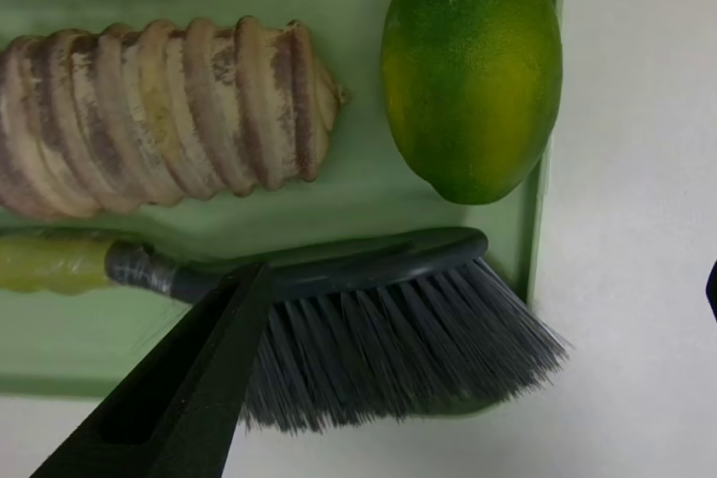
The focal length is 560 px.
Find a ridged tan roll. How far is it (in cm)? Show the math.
Position in the image: (115, 119)
Opposite edges: (134, 30), (153, 203)
Apparent span = sqrt((153 - 134)^2 + (203 - 30)^2) = 174 px
Real span: about 6.3 cm
Distance from the camera = focal length * real span / apparent span = 560 * 6.3 / 174 = 20.3 cm
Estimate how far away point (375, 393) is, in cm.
23.8
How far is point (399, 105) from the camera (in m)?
0.19
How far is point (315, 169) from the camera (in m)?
0.22
